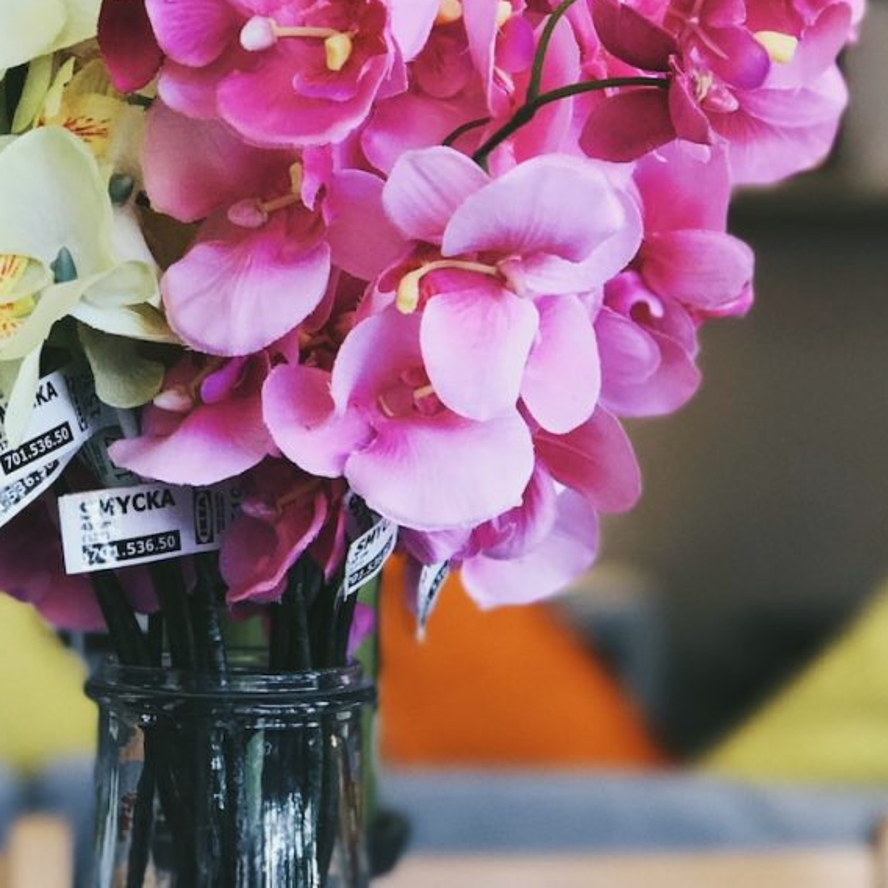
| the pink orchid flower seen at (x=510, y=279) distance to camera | 100.9 cm |
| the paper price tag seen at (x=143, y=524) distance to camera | 107.1 cm |
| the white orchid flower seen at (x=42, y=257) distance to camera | 103.3 cm |
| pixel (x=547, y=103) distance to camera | 103.8 cm |
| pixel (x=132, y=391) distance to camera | 106.1 cm |
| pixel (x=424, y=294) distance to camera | 101.0 cm |
